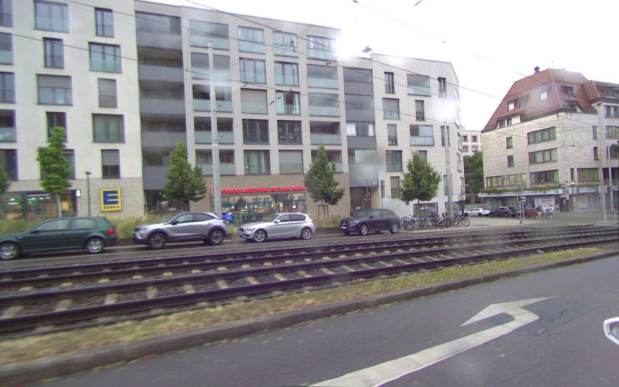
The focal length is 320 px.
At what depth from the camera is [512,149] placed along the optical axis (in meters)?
54.4

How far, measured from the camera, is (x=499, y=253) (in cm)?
958

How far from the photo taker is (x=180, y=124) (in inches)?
1172

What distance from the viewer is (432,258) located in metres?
8.22

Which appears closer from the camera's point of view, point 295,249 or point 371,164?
point 295,249

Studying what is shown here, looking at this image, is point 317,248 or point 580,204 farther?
point 580,204

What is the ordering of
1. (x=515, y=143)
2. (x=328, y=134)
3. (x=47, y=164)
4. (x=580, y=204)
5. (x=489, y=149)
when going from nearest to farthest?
1. (x=47, y=164)
2. (x=328, y=134)
3. (x=580, y=204)
4. (x=515, y=143)
5. (x=489, y=149)

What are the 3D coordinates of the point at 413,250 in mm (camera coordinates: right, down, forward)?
(3216, 1665, 10046)

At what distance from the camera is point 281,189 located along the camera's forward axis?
31427 millimetres

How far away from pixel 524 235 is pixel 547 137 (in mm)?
43984

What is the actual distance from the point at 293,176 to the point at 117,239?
19959mm

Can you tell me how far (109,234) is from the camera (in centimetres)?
1270

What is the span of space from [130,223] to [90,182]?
13673 millimetres

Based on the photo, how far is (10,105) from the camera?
79.7 ft

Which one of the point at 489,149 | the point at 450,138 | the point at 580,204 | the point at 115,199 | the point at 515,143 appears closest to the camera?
the point at 115,199

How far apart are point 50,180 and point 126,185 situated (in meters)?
12.5

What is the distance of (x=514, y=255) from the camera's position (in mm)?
8100

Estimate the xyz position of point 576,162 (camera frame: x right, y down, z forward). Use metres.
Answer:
(40.40, -4.89, 48.38)

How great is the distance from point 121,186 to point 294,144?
51.9 ft

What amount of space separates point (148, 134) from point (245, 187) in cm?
934

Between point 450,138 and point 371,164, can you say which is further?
point 450,138

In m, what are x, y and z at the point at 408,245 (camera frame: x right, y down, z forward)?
(3.64, 1.78, 11.92)

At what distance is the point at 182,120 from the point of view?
3083 cm
